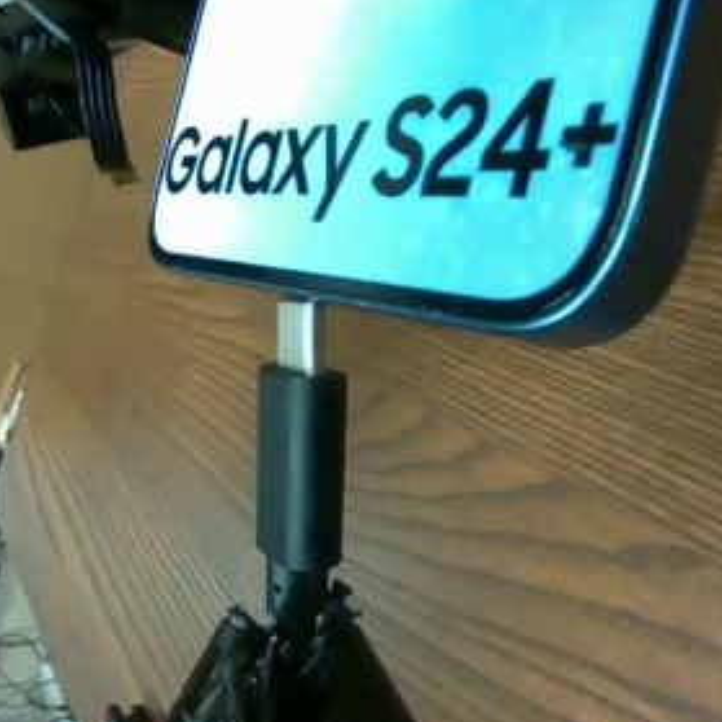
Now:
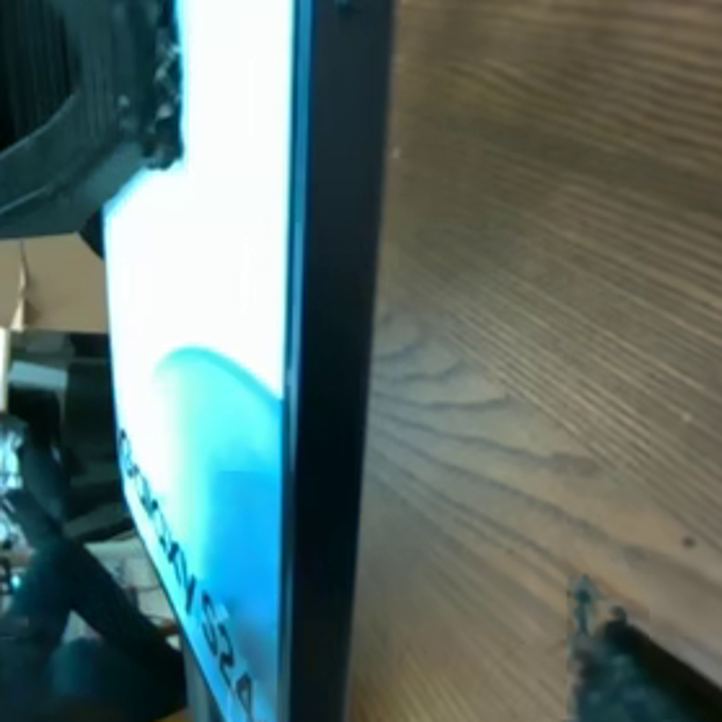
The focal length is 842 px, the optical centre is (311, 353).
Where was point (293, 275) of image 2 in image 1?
moved
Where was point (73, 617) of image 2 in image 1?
out of view
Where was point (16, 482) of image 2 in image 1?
out of view
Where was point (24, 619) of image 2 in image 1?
out of view
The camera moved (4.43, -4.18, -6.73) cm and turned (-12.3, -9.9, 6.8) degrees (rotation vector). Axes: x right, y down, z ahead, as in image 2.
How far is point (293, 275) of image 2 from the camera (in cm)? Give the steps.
In image 1: it moved, so can't triangulate
Depth: about 6.6 cm
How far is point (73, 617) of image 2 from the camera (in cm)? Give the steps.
In image 1: out of view, so can't triangulate
Depth: about 195.1 cm
